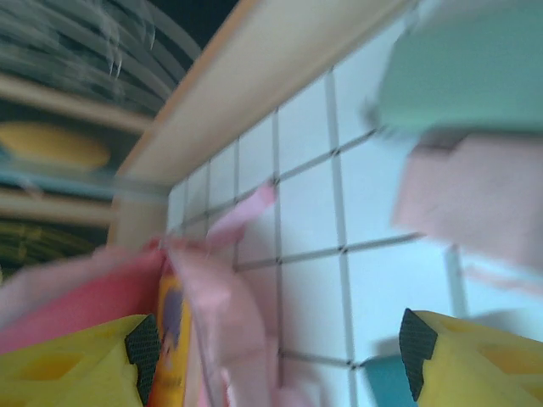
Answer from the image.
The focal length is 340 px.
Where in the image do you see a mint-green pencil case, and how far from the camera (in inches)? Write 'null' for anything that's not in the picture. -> (475, 68), 7.6 inches
